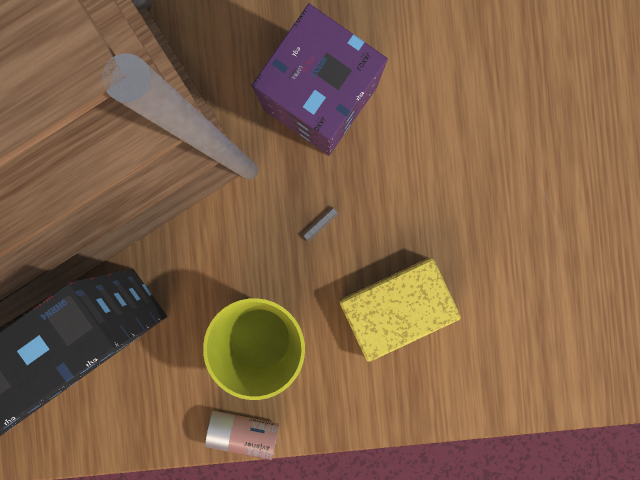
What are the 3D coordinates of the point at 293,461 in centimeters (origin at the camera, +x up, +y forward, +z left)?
(-36.4, 187.0, 4.4)

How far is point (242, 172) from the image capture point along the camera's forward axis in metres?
0.909

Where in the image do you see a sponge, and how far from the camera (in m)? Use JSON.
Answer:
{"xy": [399, 309], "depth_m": 0.999}

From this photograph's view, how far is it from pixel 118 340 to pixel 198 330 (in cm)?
24.3

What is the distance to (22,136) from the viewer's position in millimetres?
389

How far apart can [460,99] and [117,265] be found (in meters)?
0.346

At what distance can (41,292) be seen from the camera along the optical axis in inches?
40.26

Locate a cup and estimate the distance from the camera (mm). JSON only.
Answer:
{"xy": [254, 349], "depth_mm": 1032}

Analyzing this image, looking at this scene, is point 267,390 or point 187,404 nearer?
point 267,390

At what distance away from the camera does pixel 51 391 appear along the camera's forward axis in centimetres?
77.1

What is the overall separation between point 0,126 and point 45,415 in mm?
693

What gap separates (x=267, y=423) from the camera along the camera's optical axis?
1.015 meters

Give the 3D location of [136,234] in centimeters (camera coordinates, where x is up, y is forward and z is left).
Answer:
(0.5, 102.2, 16.5)

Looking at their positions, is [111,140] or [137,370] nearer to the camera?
[111,140]

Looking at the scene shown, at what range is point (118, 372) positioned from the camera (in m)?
1.036

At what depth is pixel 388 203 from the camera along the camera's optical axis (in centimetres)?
103.4

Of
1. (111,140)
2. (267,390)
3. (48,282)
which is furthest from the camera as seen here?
(48,282)

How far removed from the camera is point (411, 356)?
103.5 centimetres

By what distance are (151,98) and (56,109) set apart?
0.112 ft
